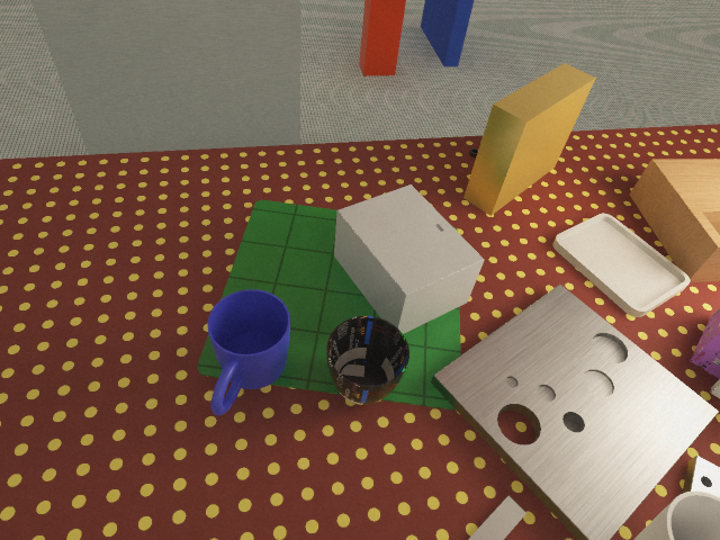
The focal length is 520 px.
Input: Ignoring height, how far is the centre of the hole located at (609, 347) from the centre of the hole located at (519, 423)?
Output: Roughly 15 centimetres
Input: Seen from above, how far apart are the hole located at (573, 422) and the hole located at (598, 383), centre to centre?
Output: Roughly 6 centimetres
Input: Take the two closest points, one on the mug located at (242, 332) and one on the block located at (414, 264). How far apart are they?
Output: Roughly 11 centimetres
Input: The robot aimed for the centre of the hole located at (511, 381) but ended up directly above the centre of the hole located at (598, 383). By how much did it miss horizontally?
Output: Roughly 9 centimetres
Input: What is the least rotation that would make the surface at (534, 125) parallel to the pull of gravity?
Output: Roughly 1 degree
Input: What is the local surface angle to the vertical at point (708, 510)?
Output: Roughly 8 degrees
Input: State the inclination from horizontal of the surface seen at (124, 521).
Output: Roughly 0 degrees
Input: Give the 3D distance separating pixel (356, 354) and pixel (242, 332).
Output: Roughly 12 centimetres
